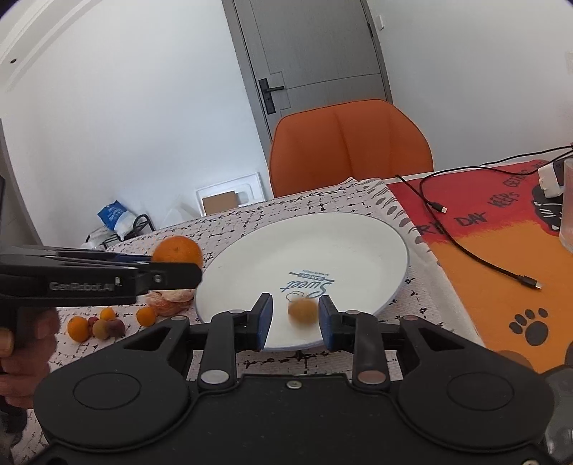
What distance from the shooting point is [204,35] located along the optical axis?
4.230ft

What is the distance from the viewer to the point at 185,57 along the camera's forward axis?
1.353 meters

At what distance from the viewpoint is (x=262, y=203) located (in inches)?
21.07

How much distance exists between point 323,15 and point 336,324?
1.825 meters

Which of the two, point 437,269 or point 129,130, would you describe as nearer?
point 437,269

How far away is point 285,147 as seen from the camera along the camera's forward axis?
0.712 metres

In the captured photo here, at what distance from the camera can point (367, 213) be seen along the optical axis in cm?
38.4

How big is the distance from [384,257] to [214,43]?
1752mm

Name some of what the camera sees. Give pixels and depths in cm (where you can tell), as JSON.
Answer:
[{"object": "plate", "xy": [340, 247], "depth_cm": 30.1}, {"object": "small brown round fruit", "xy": [303, 310]}, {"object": "black cable", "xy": [476, 256]}, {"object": "peeled tangerine", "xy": [170, 299], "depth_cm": 27.0}, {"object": "orange chair", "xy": [353, 143], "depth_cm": 75.9}]

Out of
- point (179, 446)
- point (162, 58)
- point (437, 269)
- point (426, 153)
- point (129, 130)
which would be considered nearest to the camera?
point (179, 446)

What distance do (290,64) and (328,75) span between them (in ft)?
0.806

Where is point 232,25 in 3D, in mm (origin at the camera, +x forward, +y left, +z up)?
(1259, 383, 1322)

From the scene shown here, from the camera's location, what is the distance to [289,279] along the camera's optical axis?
288mm

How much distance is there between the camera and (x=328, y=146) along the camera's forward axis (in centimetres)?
75.0

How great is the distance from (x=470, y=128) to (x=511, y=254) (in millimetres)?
818

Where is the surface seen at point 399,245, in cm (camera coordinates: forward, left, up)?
(23.5, -9.7, -0.8)

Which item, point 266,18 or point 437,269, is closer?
point 437,269

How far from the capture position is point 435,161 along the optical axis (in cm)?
117.5
